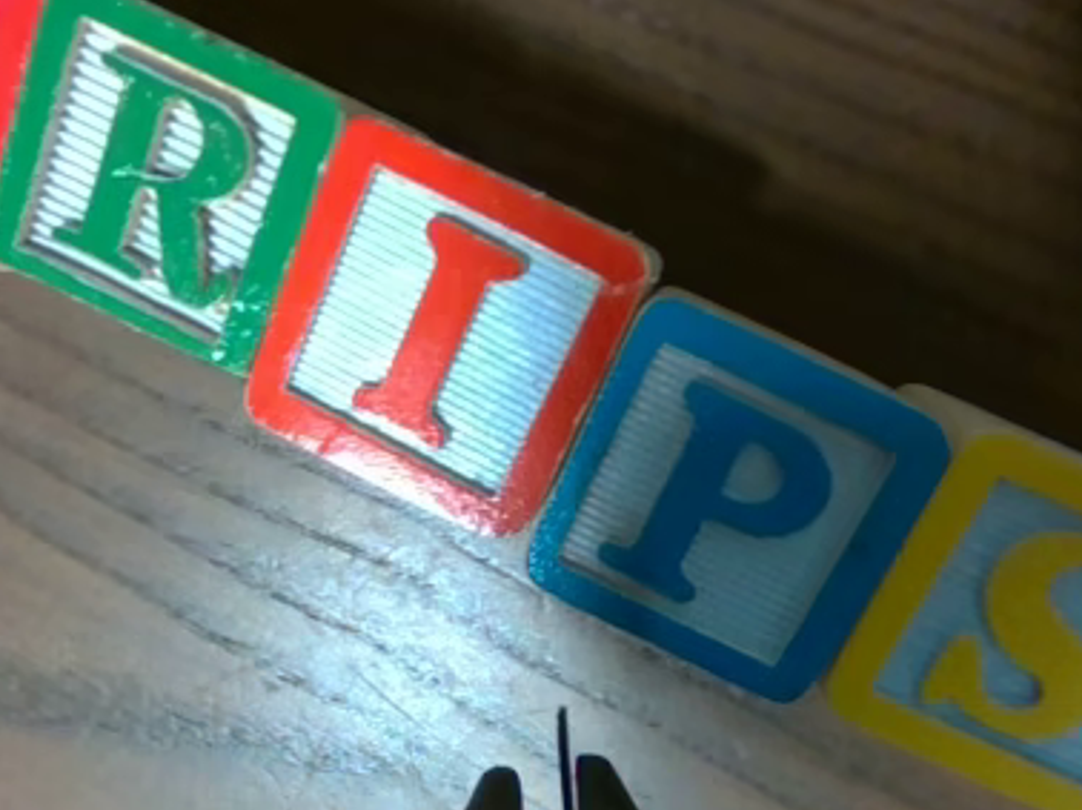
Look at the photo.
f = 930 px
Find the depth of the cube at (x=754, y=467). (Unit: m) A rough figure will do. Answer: 0.08 m
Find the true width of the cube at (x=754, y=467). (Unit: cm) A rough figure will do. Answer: 3 cm
